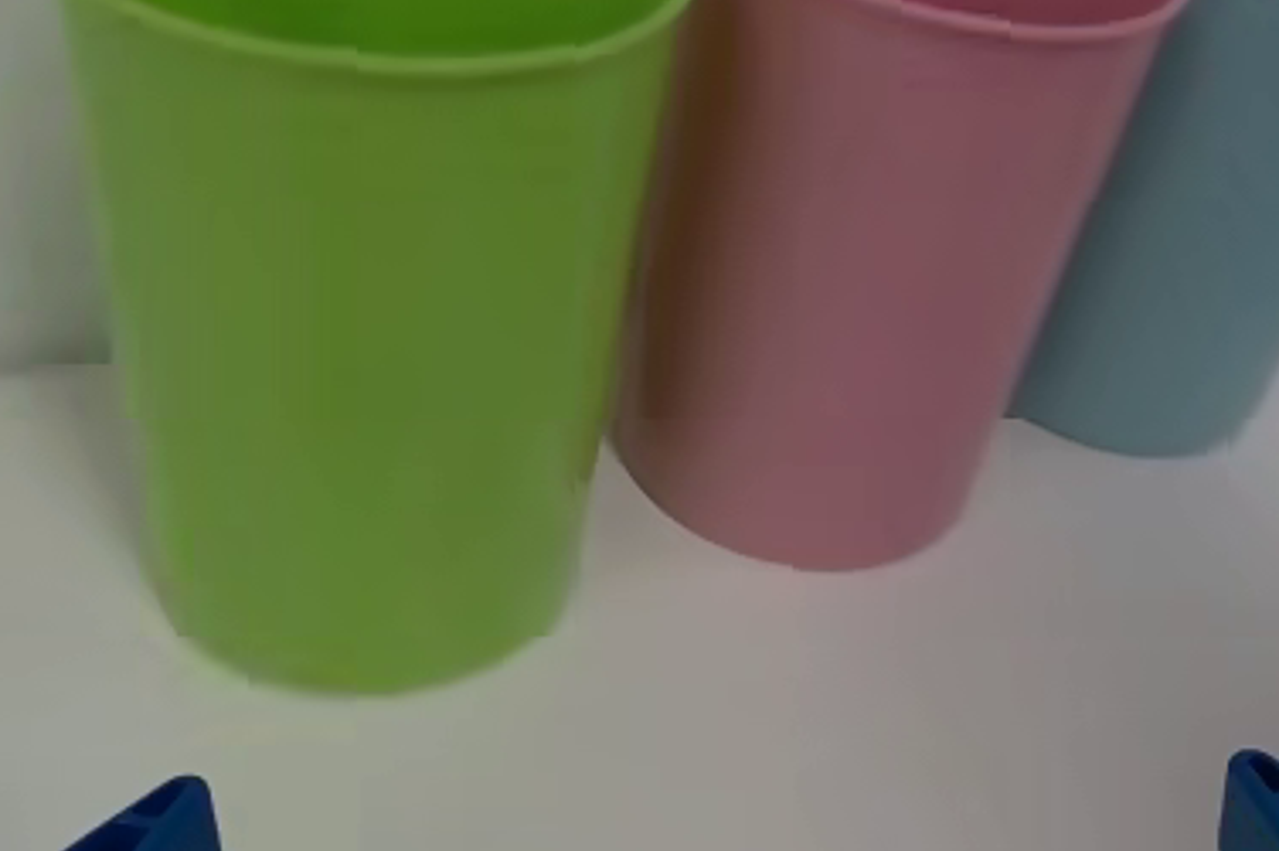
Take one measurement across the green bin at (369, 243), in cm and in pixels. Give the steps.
Real size ≈ 14.4 cm
Edges: (93, 208), (620, 314)
Apparent size = √((620 - 93)² + (314 - 208)²) = 538 px
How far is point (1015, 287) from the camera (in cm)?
44.3
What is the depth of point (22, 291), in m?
0.501
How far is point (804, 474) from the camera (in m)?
0.479
